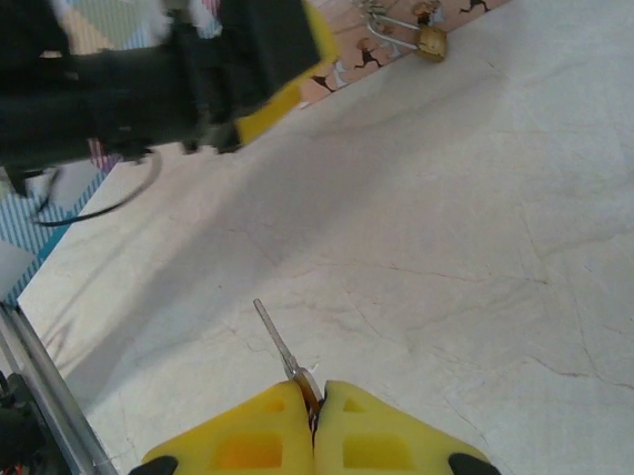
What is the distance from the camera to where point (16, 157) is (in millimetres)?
215

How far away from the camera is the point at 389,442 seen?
0.07 m

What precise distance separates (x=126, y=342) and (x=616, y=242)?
42.3cm

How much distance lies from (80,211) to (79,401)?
15.39 inches

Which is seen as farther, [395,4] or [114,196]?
[114,196]

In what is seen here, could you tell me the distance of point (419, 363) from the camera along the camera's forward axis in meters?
0.27

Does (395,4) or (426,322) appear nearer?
(426,322)

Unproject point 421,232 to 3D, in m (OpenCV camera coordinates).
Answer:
(0.076, -0.004, 0.319)

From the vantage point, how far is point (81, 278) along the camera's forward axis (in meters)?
0.55

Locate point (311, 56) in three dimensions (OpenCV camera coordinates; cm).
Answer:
(-0.3, -10.0, 24.2)

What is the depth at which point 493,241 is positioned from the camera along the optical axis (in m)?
0.29

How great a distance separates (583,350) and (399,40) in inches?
12.30

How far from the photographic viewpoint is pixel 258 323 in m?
0.36

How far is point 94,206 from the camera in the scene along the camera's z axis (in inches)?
24.99

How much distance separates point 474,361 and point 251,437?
21.6cm

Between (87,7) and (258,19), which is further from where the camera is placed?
(87,7)

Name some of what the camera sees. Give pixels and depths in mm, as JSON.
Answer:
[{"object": "thin silvery-grey key", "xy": [278, 334], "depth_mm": 338}]

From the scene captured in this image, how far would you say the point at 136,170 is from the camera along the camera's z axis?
0.62 meters
